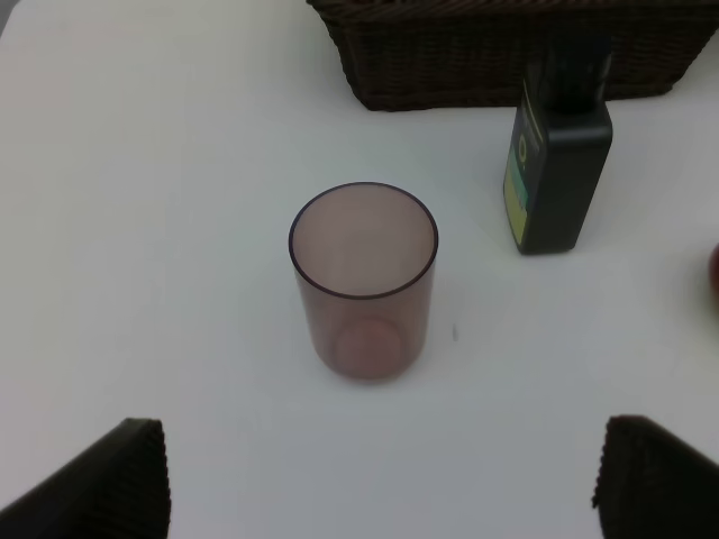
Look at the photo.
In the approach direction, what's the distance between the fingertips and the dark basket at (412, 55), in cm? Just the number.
39.1
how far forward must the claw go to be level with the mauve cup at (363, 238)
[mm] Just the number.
239
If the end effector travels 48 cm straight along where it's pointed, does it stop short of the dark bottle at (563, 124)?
Nope
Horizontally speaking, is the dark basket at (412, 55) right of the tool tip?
Yep
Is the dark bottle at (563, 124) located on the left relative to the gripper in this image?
Nope
